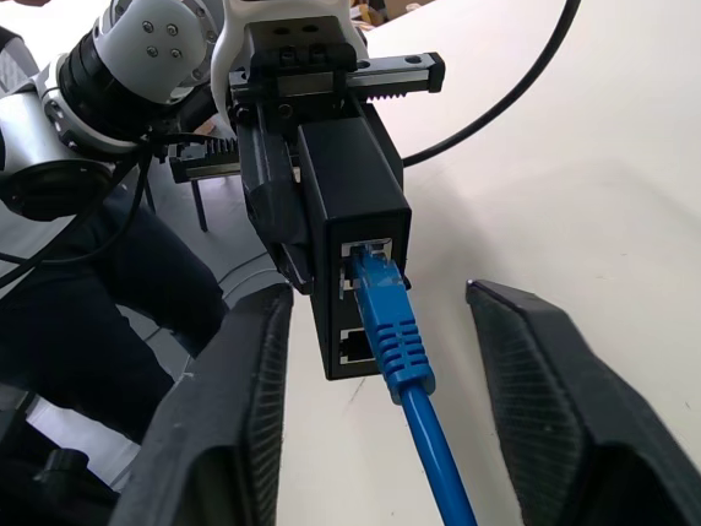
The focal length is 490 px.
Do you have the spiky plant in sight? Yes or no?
no
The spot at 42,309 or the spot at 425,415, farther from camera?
the spot at 42,309
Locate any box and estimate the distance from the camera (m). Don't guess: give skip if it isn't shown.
354,211, 0.107 meters
